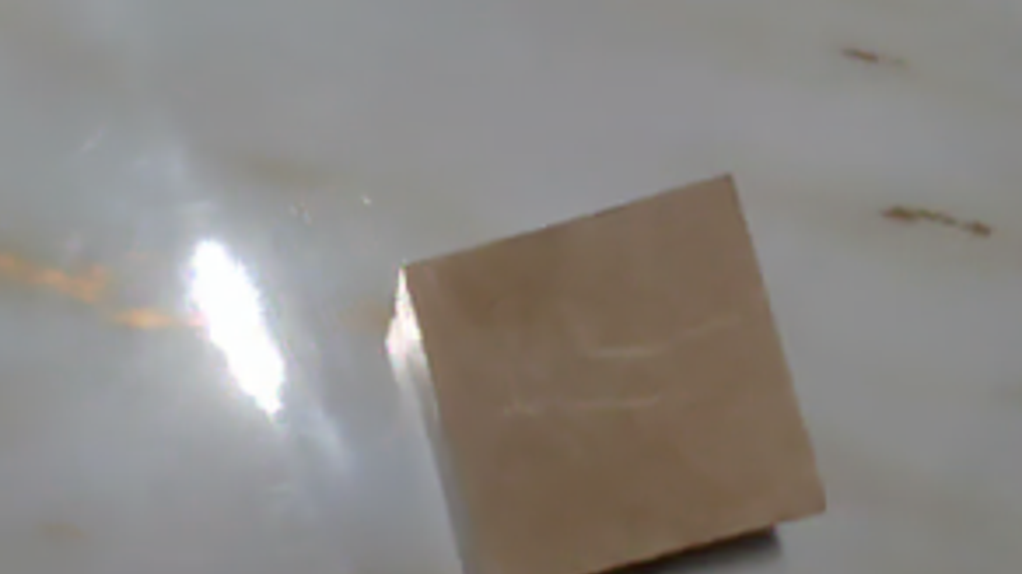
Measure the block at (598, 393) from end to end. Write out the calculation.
Actual size: about 5.9 cm
Edge pixels: (434, 440), (778, 343)
Size in the image = sqrt((778 - 434)^2 + (440 - 343)^2) = 357 px
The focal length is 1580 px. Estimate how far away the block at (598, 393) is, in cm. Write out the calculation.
Distance = focal length * actual size / size in the image = 1580 * 5.9 / 357 = 26.1 cm
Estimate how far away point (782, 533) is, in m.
0.32
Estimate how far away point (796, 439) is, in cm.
26.2
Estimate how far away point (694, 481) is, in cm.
26.1
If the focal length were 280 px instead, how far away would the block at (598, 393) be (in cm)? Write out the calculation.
Distance = focal length * actual size / size in the image = 280 * 5.9 / 357 = 4.6 cm
